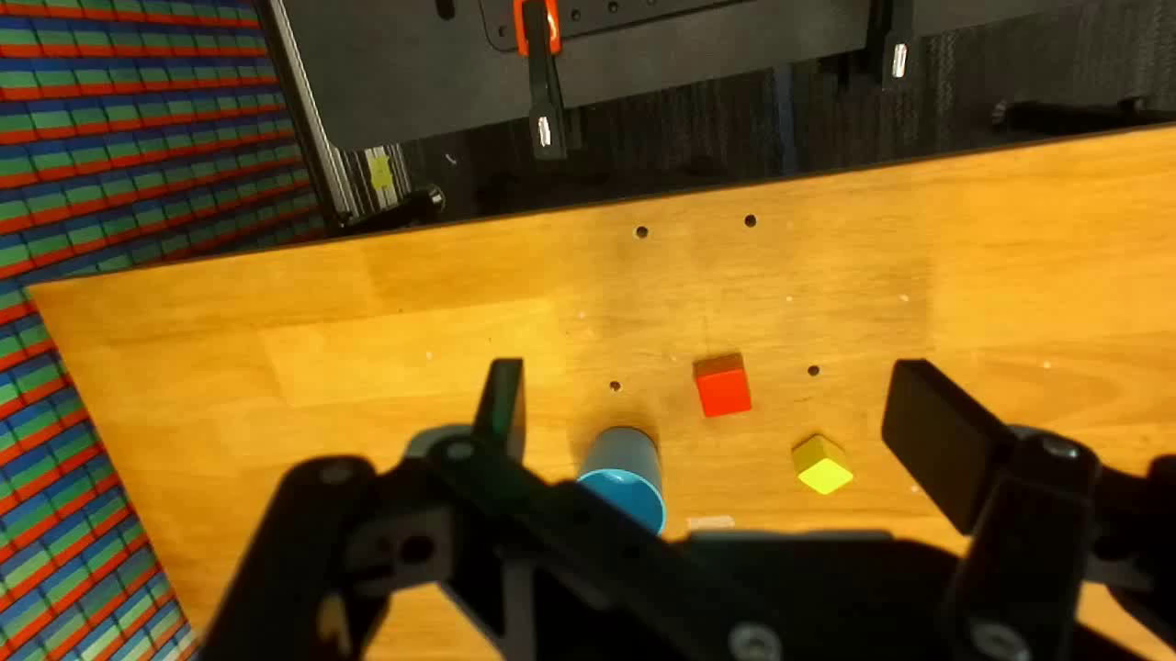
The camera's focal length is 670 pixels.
Operator: How far away does the yellow block @ (823, 465) sit from the point where this was shot? I need it in meters.
Robot: 0.532 meters.
Operator: How wide is the yellow block @ (823, 465) from the gripper's point of view? I need it in meters.
Robot: 0.041 meters.
